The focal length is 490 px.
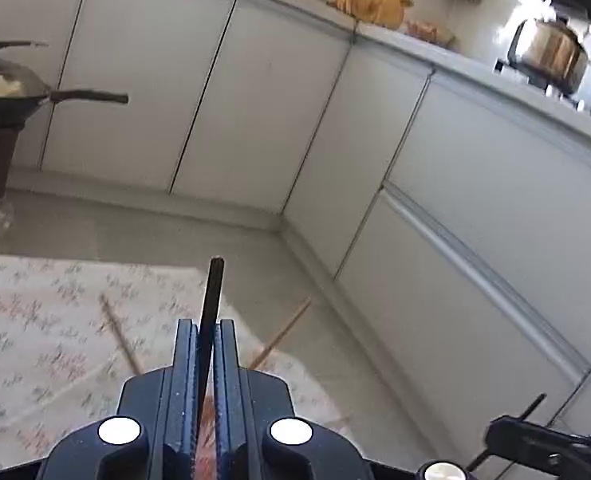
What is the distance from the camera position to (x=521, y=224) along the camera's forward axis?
906 millimetres

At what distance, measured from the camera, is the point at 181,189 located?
4.847 feet

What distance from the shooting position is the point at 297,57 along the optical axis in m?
1.390

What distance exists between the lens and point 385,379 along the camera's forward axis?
3.963 ft

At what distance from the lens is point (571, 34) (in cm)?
107.4

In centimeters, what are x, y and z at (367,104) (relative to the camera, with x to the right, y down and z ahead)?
(21.2, -38.1, 135.7)

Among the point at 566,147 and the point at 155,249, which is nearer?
the point at 566,147

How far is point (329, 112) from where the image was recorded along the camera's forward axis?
1.506 meters

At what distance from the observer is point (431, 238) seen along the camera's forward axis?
1.111m

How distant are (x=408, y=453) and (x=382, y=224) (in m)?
0.570

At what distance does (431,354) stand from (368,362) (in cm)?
23.8

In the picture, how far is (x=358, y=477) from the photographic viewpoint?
0.074 m

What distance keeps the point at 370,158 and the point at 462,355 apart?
592 mm

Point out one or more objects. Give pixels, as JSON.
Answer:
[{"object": "black chopstick", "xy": [211, 289]}]

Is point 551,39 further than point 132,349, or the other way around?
point 551,39

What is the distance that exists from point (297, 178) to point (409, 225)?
0.552 metres

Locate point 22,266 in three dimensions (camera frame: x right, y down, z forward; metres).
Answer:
(-0.372, 0.041, 0.602)

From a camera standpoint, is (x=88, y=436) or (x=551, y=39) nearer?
(x=88, y=436)
